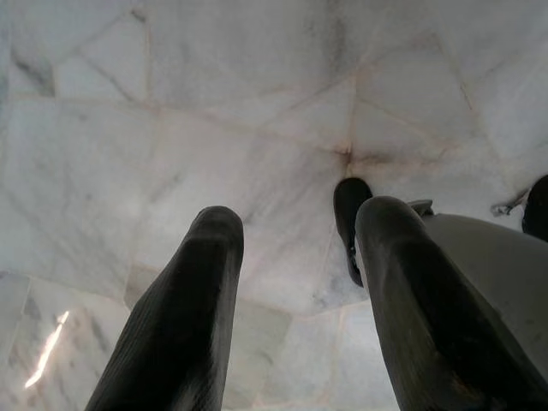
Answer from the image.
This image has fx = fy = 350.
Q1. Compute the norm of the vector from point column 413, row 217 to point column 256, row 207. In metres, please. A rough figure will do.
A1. ~0.58m

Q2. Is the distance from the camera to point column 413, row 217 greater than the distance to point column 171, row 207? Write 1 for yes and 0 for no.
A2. 0

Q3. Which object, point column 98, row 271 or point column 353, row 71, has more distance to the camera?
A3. Point column 98, row 271 is the more distant one.

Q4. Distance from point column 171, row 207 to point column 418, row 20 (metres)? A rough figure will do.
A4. About 0.56m.

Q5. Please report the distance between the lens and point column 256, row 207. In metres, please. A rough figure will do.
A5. Roughly 0.66m from the viewpoint.

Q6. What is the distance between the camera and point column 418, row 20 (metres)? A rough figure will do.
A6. I'd say 0.58m.

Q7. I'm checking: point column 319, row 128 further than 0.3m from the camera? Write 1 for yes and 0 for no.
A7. 1

